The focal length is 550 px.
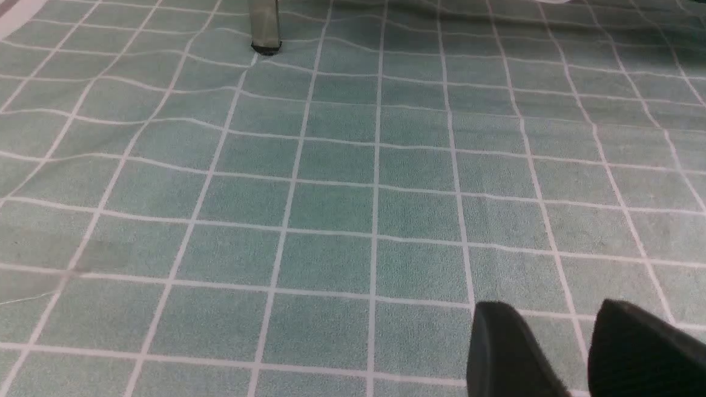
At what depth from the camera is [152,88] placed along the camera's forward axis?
1.248 feet

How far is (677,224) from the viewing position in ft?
1.05

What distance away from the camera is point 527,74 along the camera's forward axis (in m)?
0.43

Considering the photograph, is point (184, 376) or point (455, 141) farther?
point (455, 141)

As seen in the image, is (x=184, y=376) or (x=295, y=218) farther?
(x=295, y=218)

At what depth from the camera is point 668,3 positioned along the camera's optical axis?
1.760 feet

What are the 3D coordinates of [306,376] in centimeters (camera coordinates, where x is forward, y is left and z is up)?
(23.6, 2.0, -7.7)

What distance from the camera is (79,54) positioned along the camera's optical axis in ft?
1.33

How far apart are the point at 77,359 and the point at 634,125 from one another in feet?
1.22

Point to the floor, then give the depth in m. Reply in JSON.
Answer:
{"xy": [317, 196], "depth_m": 0.317}

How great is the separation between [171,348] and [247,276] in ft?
0.17

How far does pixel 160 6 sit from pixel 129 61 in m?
0.09

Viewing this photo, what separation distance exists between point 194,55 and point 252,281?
21.9cm

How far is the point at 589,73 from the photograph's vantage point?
43.6 cm

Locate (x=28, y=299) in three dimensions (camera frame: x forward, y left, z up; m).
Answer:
(0.254, 0.152, -0.047)

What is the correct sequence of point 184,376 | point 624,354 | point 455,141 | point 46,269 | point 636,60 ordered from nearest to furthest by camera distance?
1. point 624,354
2. point 184,376
3. point 46,269
4. point 455,141
5. point 636,60

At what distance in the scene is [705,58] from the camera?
18.28 inches

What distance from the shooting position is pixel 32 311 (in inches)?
9.83
